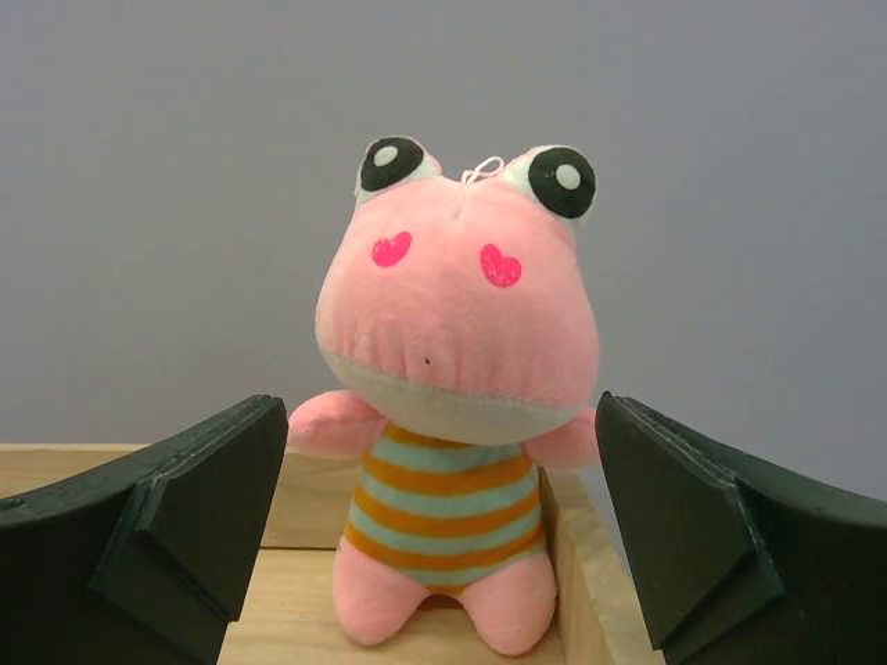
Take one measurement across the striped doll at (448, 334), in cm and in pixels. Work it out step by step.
Real size: about 16.4 cm
Edge pixels: (435, 594), (457, 180)
Size in pixels = sqrt((457 - 435)^2 + (594 - 180)^2) = 415 px
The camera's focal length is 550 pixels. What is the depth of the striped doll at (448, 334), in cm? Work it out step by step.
Distance from the camera = focal length * real size / size in pixels = 550 * 16.4 / 415 = 21.7 cm
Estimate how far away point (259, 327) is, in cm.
38.4
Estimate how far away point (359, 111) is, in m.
0.36
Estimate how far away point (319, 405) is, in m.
0.22
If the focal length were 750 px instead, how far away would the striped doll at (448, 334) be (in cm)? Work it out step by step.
Distance from the camera = focal length * real size / size in pixels = 750 * 16.4 / 415 = 29.6 cm
